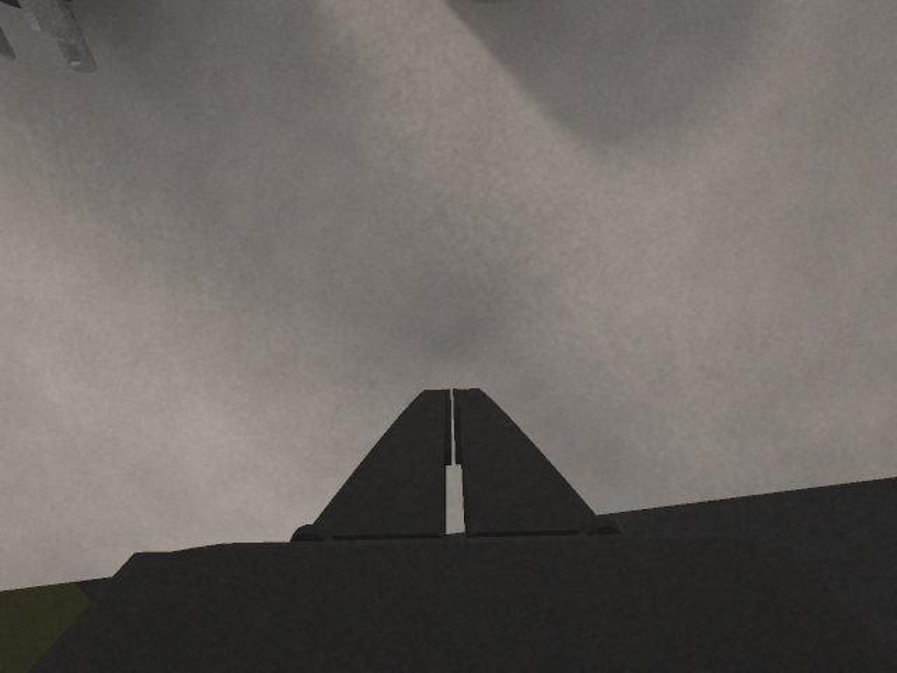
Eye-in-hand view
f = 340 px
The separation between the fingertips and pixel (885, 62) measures 134mm.
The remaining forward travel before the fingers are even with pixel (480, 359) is 12mm.
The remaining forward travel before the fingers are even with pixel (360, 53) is 11mm.
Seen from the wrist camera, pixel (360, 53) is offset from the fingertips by 22mm to the left.
